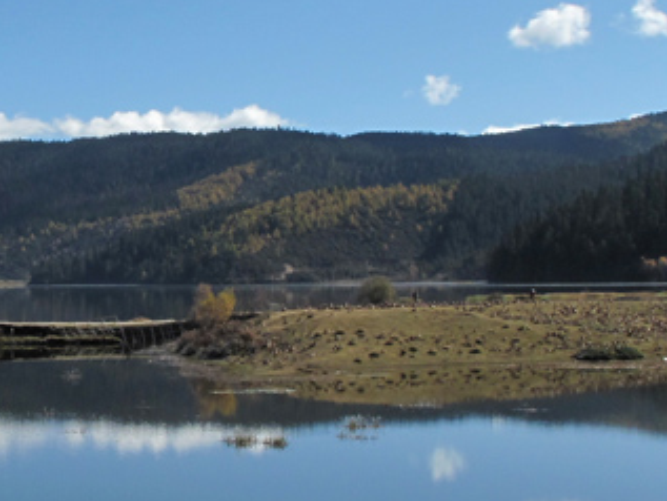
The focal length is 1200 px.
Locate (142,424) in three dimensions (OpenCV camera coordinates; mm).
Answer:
(-7995, 7257, 49689)

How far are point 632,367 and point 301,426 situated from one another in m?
27.0

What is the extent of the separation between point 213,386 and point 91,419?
1416 cm

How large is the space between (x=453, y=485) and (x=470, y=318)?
45.0 metres

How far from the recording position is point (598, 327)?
80.7 m

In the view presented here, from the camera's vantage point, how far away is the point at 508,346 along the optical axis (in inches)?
2941

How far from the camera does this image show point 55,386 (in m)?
65.7

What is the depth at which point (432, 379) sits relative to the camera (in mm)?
64842

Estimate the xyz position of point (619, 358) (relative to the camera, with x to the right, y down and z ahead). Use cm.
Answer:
(1522, 594, 7205)

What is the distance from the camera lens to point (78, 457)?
40785mm

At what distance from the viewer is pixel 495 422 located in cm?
4917

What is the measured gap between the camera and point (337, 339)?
76.0m

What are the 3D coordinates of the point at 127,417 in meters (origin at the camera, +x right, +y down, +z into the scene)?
(-8.99, 7.33, 51.87)

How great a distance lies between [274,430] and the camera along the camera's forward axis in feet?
155

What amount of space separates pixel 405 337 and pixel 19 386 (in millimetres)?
23768

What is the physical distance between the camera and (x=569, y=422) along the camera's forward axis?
49698 mm

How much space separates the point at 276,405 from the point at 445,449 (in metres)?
14.9
